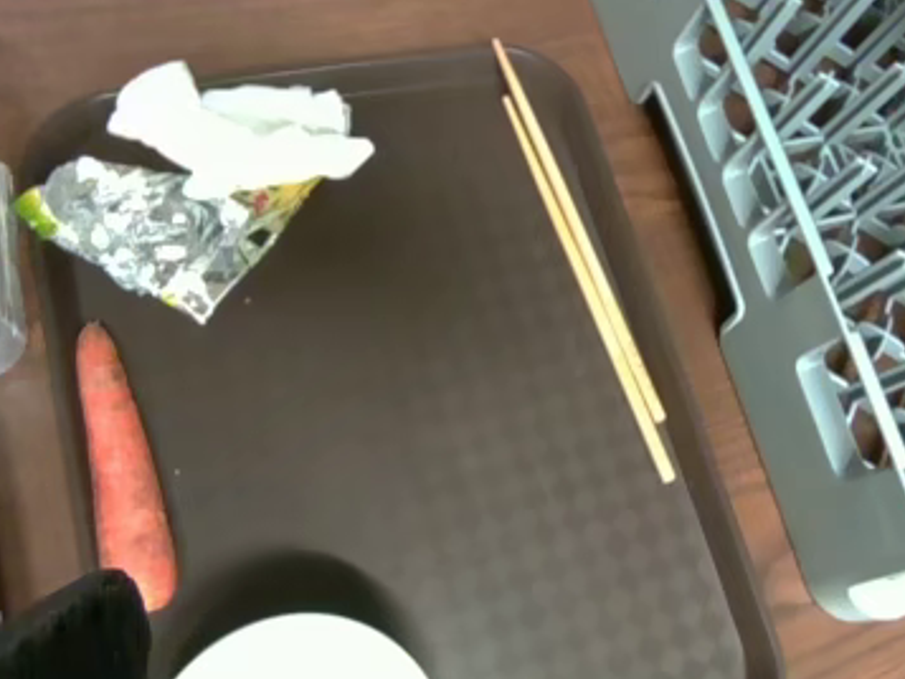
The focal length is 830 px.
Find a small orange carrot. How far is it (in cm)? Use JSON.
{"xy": [130, 507], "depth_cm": 34.9}
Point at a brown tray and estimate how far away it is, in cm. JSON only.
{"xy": [411, 482], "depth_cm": 40.6}
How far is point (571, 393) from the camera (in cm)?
44.2
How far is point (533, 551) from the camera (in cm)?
41.1
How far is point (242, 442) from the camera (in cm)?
39.3
